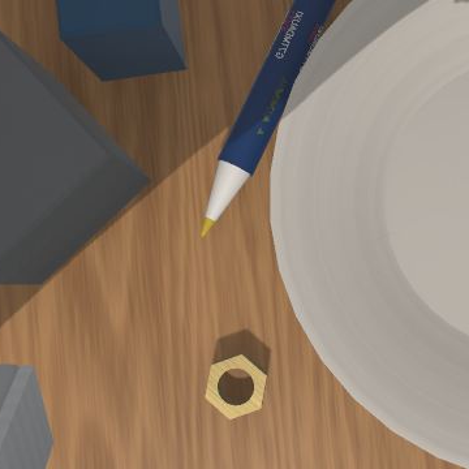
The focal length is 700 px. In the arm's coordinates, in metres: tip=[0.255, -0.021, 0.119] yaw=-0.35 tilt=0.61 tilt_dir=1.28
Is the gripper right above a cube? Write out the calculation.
Cube: at (1, 163)
Going straight down, the gripper lands at: (290, 331)
Error right in the image ≈ -0.080 m
Error up in the image ≈ 0.054 m
Image right, in the arm's axes = (cos(yaw), sin(yaw)) = (cos(-0.35), sin(-0.35)) = (0.939, -0.343)
Image up, in the arm's axes = (-sin(yaw), cos(yaw)) = (0.343, 0.939)
Move = error right × image right + error up × image up = -0.080 × (0.939, -0.343) + 0.054 × (0.343, 0.939) = (-0.057, 0.078) m
Goal = tip + move = (0.255, -0.021) + (-0.057, 0.078) = (0.198, 0.057) m
Length of the move = √((-0.057)² + 0.078²) = 0.097 m
Lined up (within 0.02 m)? 0.097 ≥ 0.02, so no
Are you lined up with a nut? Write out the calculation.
Nut: at (227, 403)
Going straight down, the gripper lands at: (290, 331)
Error right in the image ≈ -0.022 m
Error up in the image ≈ -0.023 m
Image right, in the arm's axes = (cos(yaw), sin(yaw)) = (cos(-0.35), sin(-0.35)) = (0.939, -0.343)
Image up, in the arm's axes = (-sin(yaw), cos(yaw)) = (0.343, 0.939)
Move = error right × image right + error up × image up = -0.022 × (0.939, -0.343) + (-0.023) × (0.343, 0.939) = (-0.029, -0.014) m
Goal = tip + move = (0.255, -0.021) + (-0.029, -0.014) = (0.226, -0.035) m
Length of the move = √((-0.029)² + (-0.014)²) = 0.032 m
Lined up (within 0.02 m)? 0.032 ≥ 0.02, so no
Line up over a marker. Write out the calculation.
Marker: at (266, 102)
Going straight down, the gripper lands at: (290, 331)
Error right in the image ≈ -0.005 m
Error up in the image ≈ 0.079 m
Image right, in the arm's axes = (cos(yaw), sin(yaw)) = (cos(-0.35), sin(-0.35)) = (0.939, -0.343)
Image up, in the arm's axes = (-sin(yaw), cos(yaw)) = (0.343, 0.939)
Move = error right × image right + error up × image up = -0.005 × (0.939, -0.343) + 0.079 × (0.343, 0.939) = (0.022, 0.076) m
Goal = tip + move = (0.255, -0.021) + (0.022, 0.076) = (0.277, 0.055) m
Length of the move = √(0.022² + 0.076²) = 0.079 m
Lined up before the move (within 0.02 m)? 0.079 ≥ 0.02, so no
